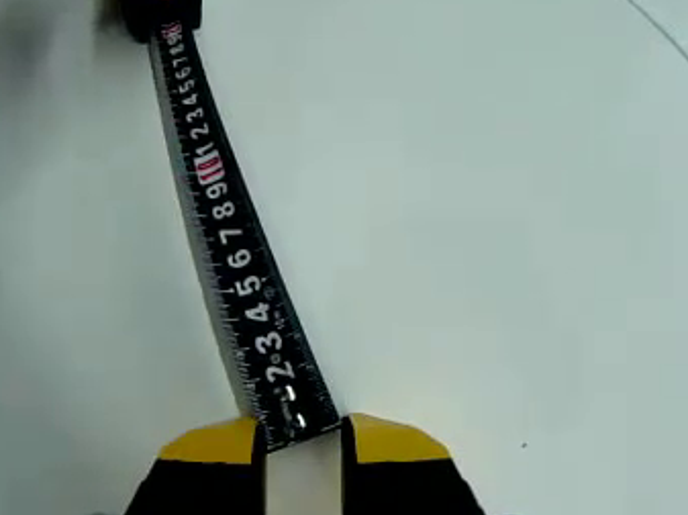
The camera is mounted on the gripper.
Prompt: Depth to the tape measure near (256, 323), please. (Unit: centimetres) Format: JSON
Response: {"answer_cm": 12.9}

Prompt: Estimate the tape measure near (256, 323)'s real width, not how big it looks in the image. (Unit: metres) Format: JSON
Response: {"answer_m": 0.025}

